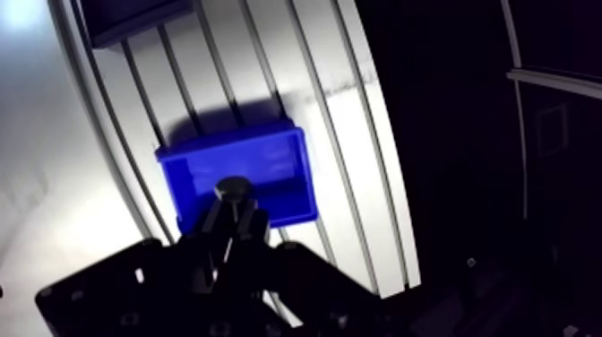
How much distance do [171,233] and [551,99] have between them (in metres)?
1.858

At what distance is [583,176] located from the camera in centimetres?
151.1

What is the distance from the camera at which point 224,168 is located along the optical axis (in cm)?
41.6

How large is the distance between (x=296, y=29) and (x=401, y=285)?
15.93 inches

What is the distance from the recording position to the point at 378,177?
441mm

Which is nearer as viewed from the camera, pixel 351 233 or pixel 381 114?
pixel 381 114

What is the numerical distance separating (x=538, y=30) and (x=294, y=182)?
1623mm

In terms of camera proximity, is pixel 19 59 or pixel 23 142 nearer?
pixel 19 59

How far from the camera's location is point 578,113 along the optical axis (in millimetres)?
1388

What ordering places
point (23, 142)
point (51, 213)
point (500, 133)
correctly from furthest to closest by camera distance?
point (500, 133) > point (51, 213) > point (23, 142)

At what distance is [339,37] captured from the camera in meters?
0.375

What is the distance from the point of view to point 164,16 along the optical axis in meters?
0.321

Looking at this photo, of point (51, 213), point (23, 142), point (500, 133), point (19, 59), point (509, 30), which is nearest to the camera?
point (19, 59)

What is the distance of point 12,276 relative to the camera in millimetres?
435

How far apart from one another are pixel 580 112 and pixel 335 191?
1.799 m

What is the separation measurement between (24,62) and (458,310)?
1.338 m

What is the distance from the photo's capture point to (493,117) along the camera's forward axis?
56.36 inches

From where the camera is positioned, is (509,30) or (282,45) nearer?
(282,45)

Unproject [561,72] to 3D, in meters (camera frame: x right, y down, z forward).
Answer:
(1.287, -0.515, 1.250)

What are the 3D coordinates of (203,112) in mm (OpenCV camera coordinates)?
(-111, -77, 392)

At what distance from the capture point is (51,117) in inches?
14.21

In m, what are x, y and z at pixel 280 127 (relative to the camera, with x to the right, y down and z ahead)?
(-0.017, -0.052, 0.358)

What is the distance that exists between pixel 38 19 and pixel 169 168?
0.278 m
